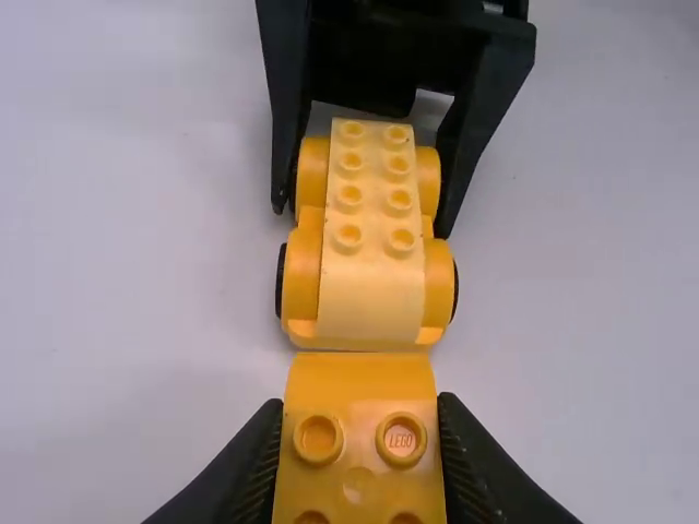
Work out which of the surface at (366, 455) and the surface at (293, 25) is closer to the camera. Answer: the surface at (366, 455)
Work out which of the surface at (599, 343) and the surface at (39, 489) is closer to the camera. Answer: the surface at (39, 489)
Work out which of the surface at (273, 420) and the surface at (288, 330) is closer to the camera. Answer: the surface at (273, 420)
